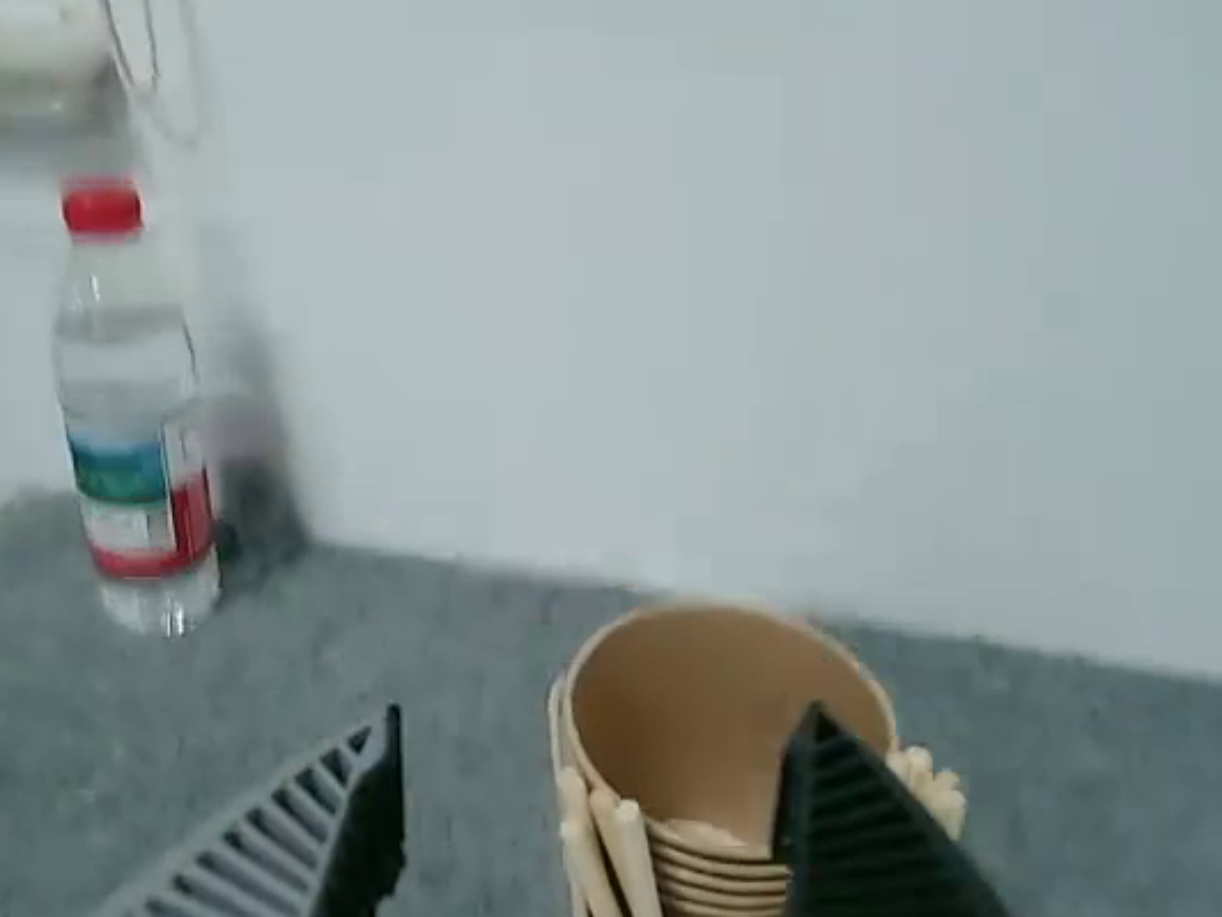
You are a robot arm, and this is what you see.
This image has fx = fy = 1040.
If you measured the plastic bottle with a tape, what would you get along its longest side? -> Approx. 195 mm
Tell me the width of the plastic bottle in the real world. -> Approx. 55 mm
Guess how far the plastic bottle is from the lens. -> Approx. 438 mm
